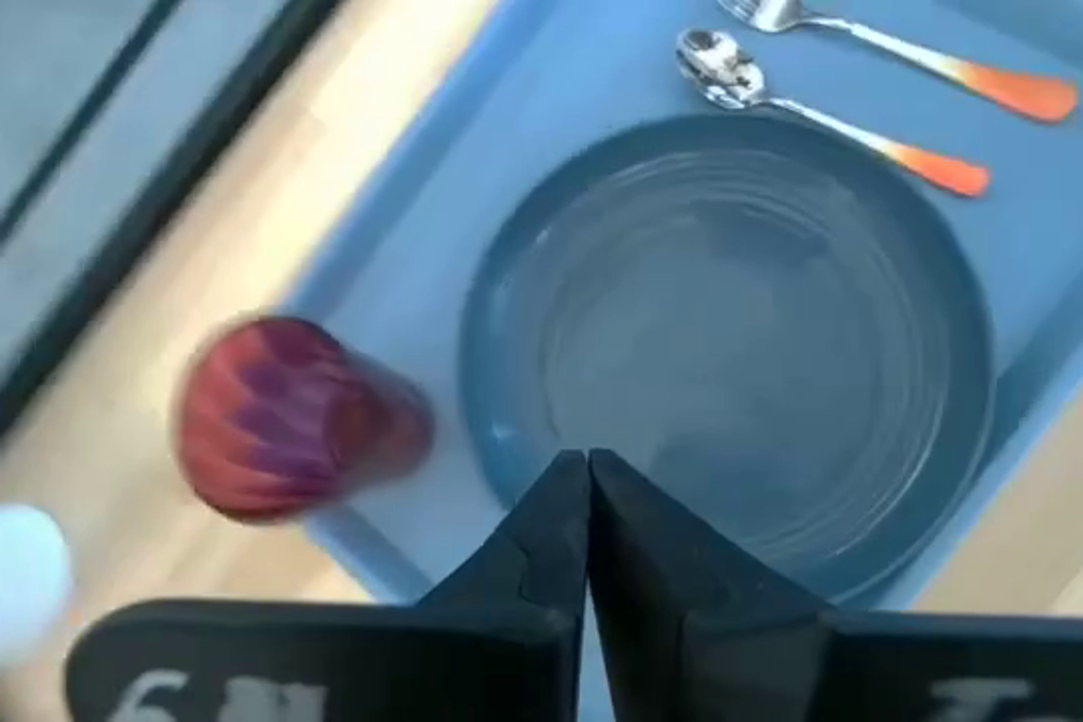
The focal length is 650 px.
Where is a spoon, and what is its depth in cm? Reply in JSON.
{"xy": [727, 77], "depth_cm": 34.2}
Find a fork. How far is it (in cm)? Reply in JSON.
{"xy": [1039, 97], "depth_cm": 31.6}
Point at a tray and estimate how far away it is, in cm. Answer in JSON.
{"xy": [562, 77], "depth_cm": 37.7}
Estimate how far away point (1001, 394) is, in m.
0.303
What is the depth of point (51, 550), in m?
0.416
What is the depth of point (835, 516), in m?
0.303
